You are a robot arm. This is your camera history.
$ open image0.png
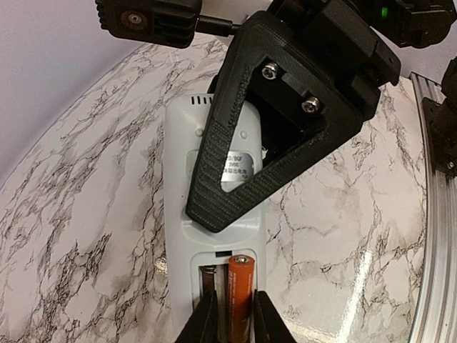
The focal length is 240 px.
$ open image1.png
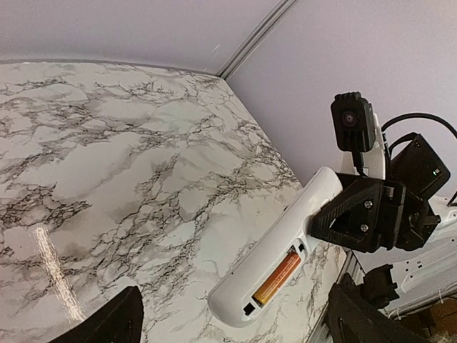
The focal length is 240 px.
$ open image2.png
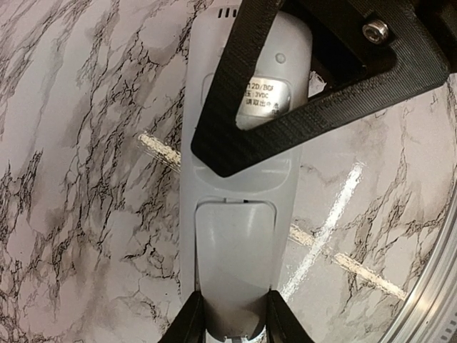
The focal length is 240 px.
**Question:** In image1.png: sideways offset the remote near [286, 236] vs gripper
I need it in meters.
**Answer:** 0.035 m to the right.

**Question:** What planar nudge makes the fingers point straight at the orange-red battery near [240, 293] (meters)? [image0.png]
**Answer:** 0.002 m to the right / 0.009 m up.

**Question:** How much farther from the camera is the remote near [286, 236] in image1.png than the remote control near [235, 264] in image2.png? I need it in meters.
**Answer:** 0.076 m.

